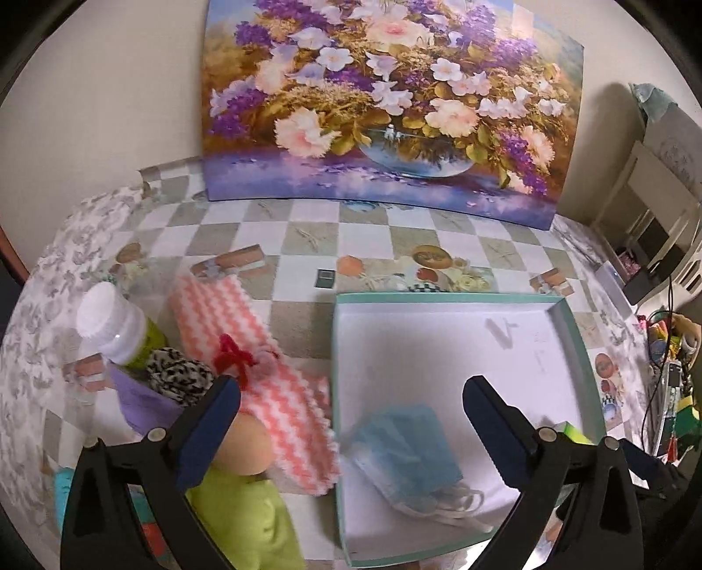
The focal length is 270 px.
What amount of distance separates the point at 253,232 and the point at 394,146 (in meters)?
0.222

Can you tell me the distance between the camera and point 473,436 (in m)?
0.203

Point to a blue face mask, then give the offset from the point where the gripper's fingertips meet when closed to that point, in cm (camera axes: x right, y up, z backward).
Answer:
(403, 452), offset (4.1, -8.0, -4.7)

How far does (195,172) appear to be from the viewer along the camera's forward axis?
14.59 inches

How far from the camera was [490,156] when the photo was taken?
319 millimetres

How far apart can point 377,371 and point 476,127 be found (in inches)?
13.81

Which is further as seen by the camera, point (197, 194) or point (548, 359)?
point (197, 194)

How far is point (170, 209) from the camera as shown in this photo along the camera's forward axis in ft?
1.159

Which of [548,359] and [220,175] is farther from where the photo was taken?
[220,175]

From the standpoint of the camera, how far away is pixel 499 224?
1.247 feet

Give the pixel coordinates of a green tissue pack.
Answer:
[575, 431]

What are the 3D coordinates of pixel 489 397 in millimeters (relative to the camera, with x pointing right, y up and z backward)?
(52, -36, -86)

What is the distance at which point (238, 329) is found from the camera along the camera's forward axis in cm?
24.2

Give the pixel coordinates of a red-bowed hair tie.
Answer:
(238, 355)

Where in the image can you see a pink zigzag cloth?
[259,376]

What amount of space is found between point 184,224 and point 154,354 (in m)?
0.238

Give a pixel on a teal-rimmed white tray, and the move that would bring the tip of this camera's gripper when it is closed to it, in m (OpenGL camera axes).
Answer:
[337,394], offset (-0.009, -0.038, -0.072)

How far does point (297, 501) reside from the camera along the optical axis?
0.554ft

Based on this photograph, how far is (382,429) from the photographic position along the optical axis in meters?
0.192

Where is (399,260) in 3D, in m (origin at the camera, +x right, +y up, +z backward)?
(0.058, 0.049, -0.314)

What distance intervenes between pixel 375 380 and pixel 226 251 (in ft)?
0.763

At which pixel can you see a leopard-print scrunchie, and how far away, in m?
(176, 376), 0.165 m

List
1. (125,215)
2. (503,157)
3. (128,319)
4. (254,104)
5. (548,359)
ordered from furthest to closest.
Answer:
(125,215)
(503,157)
(254,104)
(548,359)
(128,319)
